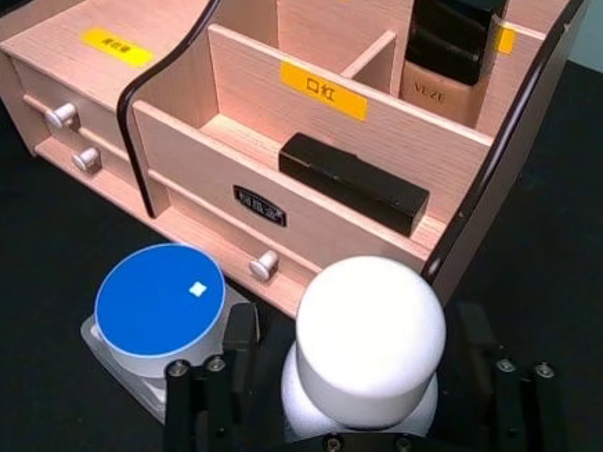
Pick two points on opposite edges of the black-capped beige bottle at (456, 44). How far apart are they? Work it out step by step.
Physical size ≈ 4.1 cm
Edge pixels: (409, 33), (495, 54)
Size in pixels = √((495 − 409)² + (54 − 33)²) = 89 px
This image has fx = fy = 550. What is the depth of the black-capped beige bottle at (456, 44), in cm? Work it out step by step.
Distance = focal length × physical size ÷ size in pixels = 550 × 4.1 ÷ 89 = 25.3 cm
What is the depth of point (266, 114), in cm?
30.0
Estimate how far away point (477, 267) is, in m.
0.31
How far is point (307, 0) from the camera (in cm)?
31.7
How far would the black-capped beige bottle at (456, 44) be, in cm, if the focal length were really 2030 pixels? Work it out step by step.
Distance = focal length × physical size ÷ size in pixels = 2030 × 4.1 ÷ 89 = 93.5 cm
